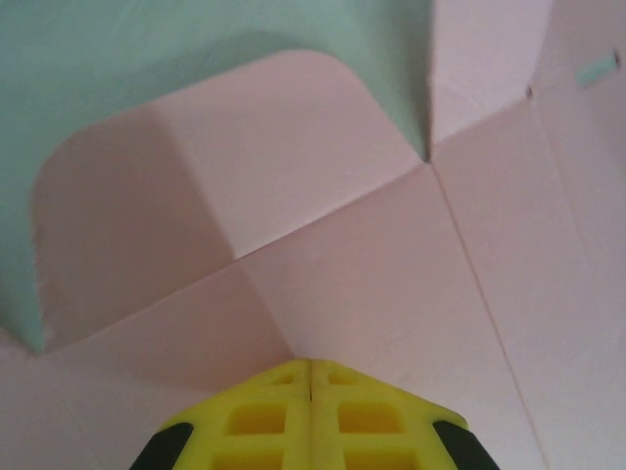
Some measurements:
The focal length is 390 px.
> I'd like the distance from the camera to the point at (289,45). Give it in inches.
It's about 3.6in away.
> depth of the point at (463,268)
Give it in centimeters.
Somewhere near 10.8cm.
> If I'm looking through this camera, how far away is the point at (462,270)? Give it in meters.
Approximately 0.108m.
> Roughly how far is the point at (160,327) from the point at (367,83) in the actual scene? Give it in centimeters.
They're about 7.7cm apart.
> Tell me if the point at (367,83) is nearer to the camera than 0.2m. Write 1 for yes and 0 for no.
1
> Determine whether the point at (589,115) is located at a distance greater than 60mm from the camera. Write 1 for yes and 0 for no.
1
